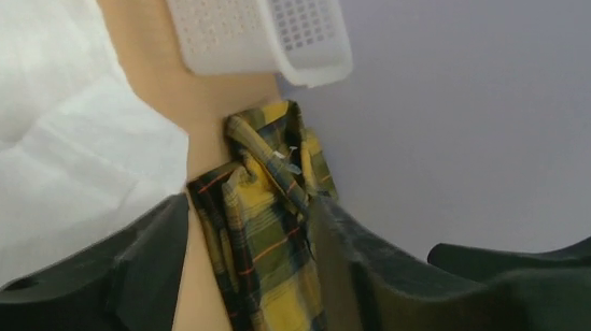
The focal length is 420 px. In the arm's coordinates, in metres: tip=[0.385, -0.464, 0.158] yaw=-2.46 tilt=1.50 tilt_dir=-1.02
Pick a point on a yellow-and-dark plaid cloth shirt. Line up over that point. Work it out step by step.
Yellow-and-dark plaid cloth shirt: pixel (250, 201)
Spot straight below the gripper: (29, 254)
Error right in the image ~ 0.182 m
Error up in the image ~ 0.097 m
Image right, in the arm's axes = (cos(yaw), sin(yaw)) = (cos(-2.46), sin(-2.46)) = (-0.777, -0.630)
Image up, in the arm's axes = (-sin(yaw), cos(yaw)) = (0.630, -0.777)
Move = error right * image right + error up * image up = 0.182 * (-0.777, -0.630) + 0.097 * (0.630, -0.777) = (-0.080, -0.190) m
New position = tip + move = (0.385, -0.464) + (-0.080, -0.190) = (0.305, -0.654) m
Length of the move = sqrt((-0.080)**2 + (-0.190)**2) = 0.206 m
Already lined up (within 0.02 m)? 0.206 >= 0.02, so no
